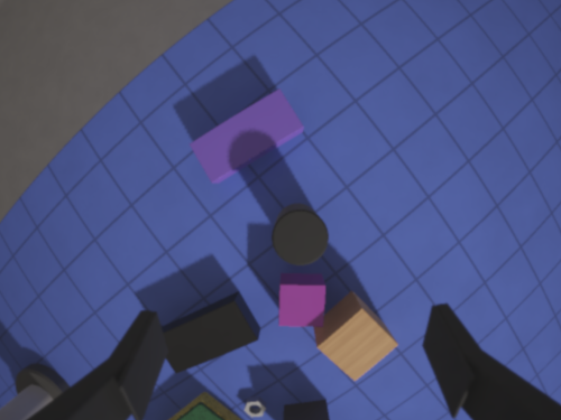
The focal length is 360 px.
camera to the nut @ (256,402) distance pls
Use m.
~0.317 m

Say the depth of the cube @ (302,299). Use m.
~0.281 m

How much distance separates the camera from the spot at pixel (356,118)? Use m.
~0.304 m

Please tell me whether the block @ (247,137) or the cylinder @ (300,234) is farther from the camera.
the block

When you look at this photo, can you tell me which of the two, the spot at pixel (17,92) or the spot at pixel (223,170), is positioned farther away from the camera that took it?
the spot at pixel (17,92)

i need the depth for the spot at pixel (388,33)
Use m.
~0.297 m

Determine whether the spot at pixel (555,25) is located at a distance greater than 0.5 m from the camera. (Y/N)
N

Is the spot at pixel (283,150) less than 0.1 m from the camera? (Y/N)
N

